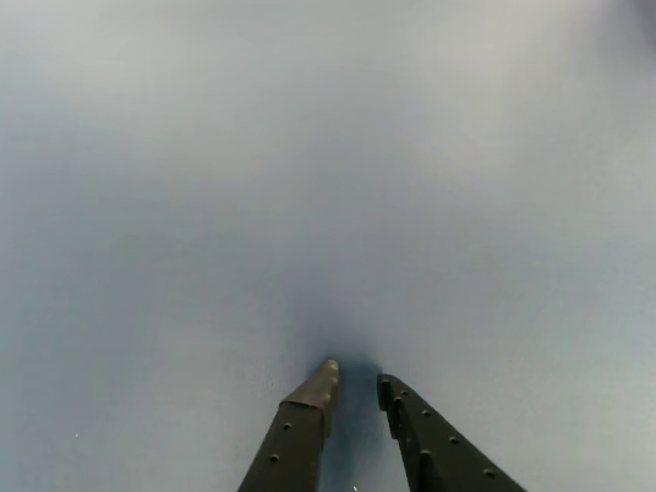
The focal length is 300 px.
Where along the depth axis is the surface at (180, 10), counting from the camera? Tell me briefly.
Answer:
136 mm from the camera.
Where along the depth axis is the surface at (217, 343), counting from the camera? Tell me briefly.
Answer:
122 mm from the camera.
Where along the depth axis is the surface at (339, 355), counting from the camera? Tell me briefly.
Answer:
122 mm from the camera.
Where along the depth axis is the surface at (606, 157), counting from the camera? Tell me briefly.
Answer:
129 mm from the camera.
